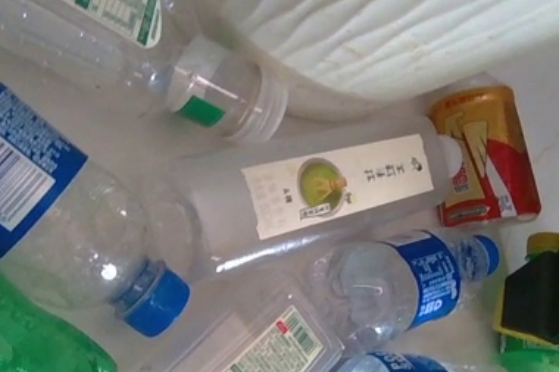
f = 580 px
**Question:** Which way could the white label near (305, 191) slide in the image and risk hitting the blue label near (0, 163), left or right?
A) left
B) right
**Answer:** A

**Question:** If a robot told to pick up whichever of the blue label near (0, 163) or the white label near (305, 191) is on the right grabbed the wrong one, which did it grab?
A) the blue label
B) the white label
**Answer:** A

